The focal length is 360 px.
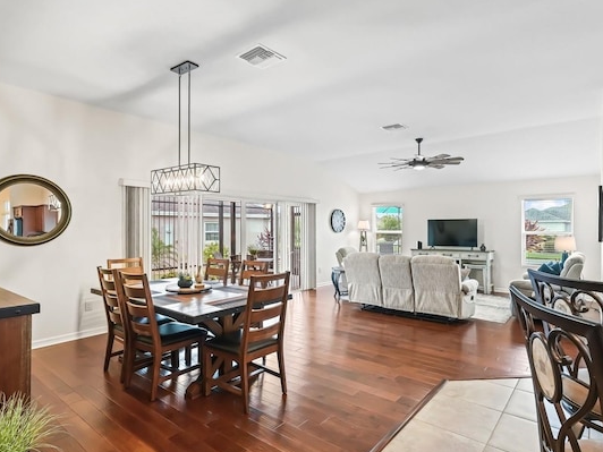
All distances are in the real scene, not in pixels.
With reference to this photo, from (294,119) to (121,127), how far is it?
7.59 ft

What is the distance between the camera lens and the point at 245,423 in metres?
2.51

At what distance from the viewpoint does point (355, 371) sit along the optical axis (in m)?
3.41

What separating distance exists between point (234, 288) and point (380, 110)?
295 centimetres

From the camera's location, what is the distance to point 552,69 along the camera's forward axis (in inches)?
140

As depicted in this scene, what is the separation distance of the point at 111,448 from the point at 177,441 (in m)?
0.39

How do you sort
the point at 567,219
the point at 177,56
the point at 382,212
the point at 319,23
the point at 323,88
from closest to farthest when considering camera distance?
the point at 319,23 < the point at 177,56 < the point at 323,88 < the point at 567,219 < the point at 382,212

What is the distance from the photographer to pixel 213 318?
2.79 metres

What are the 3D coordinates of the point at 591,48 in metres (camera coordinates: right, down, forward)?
(2.52, -1.54, 3.13)

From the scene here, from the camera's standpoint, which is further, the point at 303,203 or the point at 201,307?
the point at 303,203

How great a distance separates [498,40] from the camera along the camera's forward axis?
3005 millimetres

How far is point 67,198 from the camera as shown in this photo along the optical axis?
4.47 meters

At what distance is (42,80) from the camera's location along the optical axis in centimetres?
394

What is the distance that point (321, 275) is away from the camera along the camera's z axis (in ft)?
27.3

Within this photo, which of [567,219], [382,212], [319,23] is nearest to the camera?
[319,23]

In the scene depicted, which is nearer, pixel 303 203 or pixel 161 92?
pixel 161 92

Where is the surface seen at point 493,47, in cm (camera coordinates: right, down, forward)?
(165, -153, 312)

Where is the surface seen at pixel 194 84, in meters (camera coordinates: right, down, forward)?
(-1.14, -1.51, 3.99)

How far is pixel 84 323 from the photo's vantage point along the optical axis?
4.61 metres

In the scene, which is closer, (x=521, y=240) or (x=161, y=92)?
(x=161, y=92)

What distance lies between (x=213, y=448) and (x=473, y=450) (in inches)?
62.8

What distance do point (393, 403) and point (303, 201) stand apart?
5.45 metres

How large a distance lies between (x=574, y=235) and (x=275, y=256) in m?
5.87
